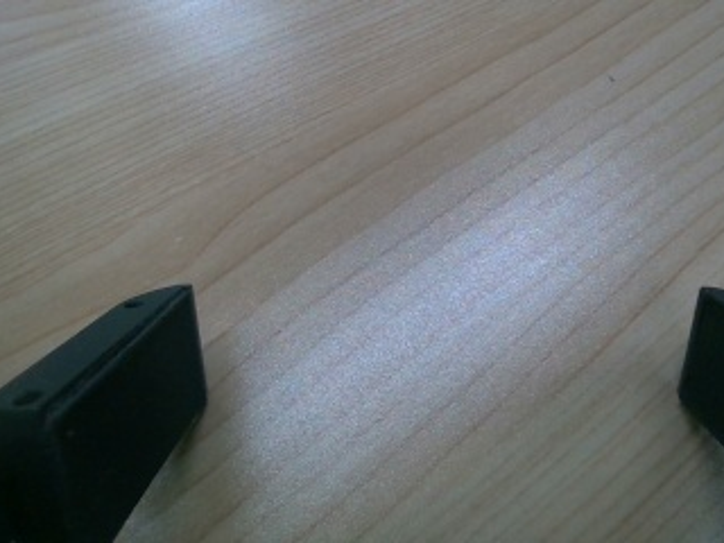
farther from lens, the surface at (x=347, y=274) or the surface at (x=455, y=505): the surface at (x=347, y=274)
which farther the surface at (x=664, y=496) vs the surface at (x=250, y=41): the surface at (x=250, y=41)
more remote of the surface at (x=449, y=145) and the surface at (x=670, y=440): the surface at (x=449, y=145)
the surface at (x=673, y=245) depth (from camera): 10.7 cm
